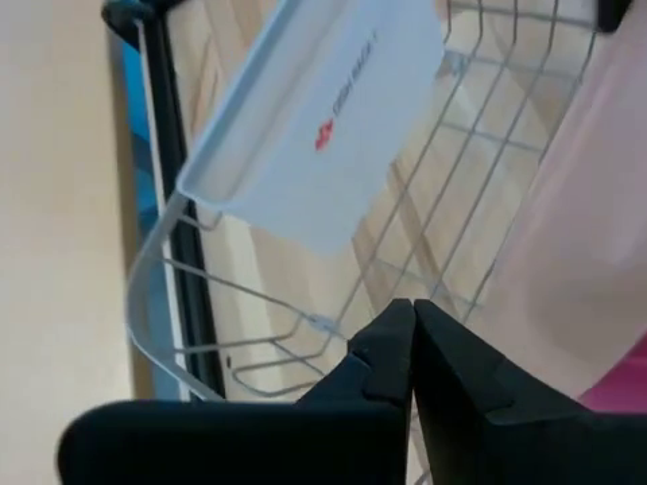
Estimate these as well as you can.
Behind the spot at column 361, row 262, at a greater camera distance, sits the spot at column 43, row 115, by 255 millimetres.
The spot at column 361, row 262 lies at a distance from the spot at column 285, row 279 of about 69 millimetres.
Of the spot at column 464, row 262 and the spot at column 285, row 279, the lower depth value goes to the spot at column 464, row 262.
